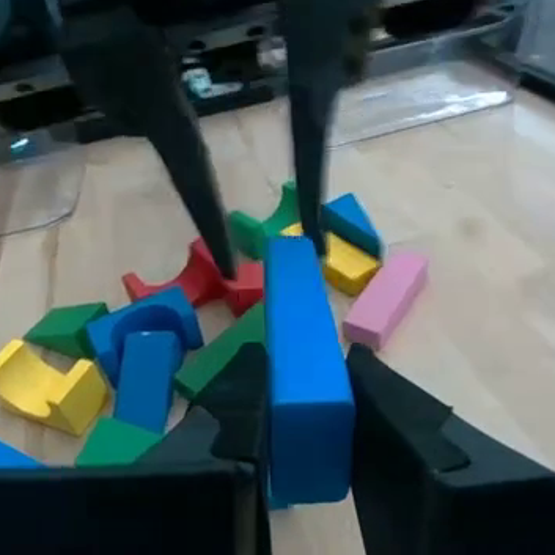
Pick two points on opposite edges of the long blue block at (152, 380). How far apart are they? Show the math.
Physical size: about 2.8 cm
Opposite edges: (120, 374), (170, 384)
Size in pixels = sqrt((170 - 120)^2 + (384 - 374)^2) = 51 px
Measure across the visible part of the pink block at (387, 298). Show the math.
Physical size: about 2.8 cm
Opposite edges: (368, 285), (407, 312)
Size in pixels = sqrt((407 - 368)^2 + (312 - 285)^2) = 47 px
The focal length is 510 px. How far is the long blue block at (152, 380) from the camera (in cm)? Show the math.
Depth = focal length * physical size / size in pixels = 510 * 2.8 / 51 = 28.0 cm
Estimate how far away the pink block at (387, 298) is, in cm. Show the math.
Depth = focal length * physical size / size in pixels = 510 * 2.8 / 47 = 30.4 cm
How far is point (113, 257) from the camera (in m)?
0.397
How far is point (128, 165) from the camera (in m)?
0.515
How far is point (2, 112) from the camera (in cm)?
17.9
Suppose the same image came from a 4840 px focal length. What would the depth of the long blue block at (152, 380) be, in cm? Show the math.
Depth = focal length * physical size / size in pixels = 4840 * 2.8 / 51 = 265.7 cm
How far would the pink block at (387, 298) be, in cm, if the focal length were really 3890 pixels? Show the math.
Depth = focal length * physical size / size in pixels = 3890 * 2.8 / 47 = 231.7 cm
